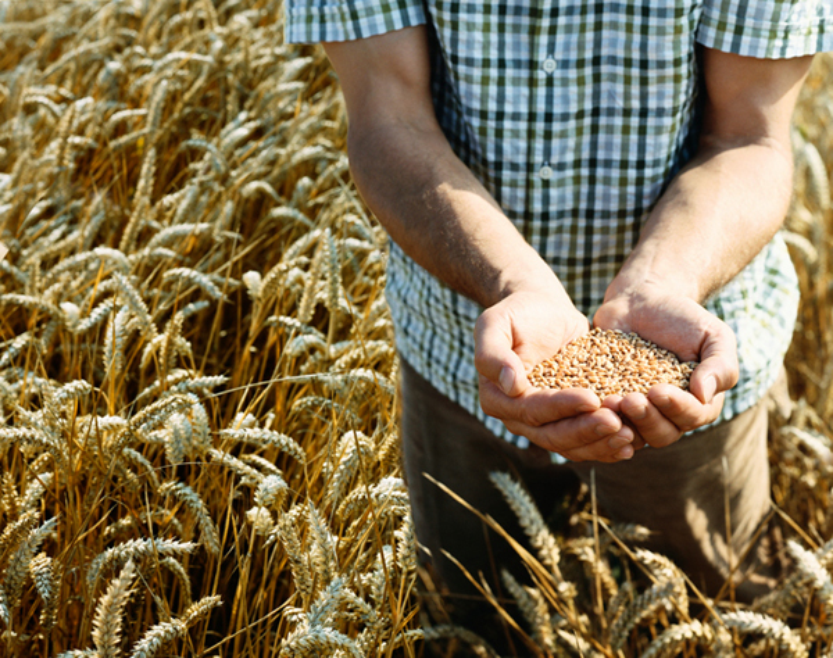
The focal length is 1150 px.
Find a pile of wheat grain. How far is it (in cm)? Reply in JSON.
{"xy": [611, 365], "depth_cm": 77.5}
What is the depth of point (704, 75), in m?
0.858
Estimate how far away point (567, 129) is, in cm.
84.9
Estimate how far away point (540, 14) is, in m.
0.822
